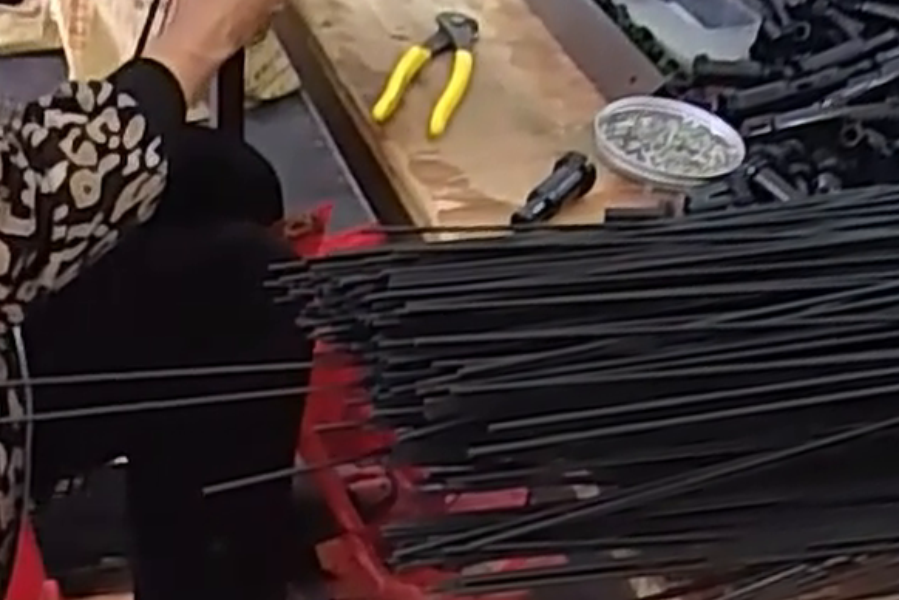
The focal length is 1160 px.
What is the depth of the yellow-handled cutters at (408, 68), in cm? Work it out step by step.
Edge pixels: (442, 12), (384, 125)
Real size ≈ 8.4 cm
Size in pixels = √((442 - 384)² + (125 - 12)²) = 127 px
Distance = focal length × real size / size in pixels = 1160 × 8.4 / 127 = 76.7 cm
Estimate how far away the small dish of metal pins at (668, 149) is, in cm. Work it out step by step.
Edge pixels: (594, 119), (741, 167)
Real size ≈ 9.6 cm
Size in pixels = √((741 - 594)² + (167 - 119)²) = 155 px
Distance = focal length × real size / size in pixels = 1160 × 9.6 / 155 = 71.8 cm
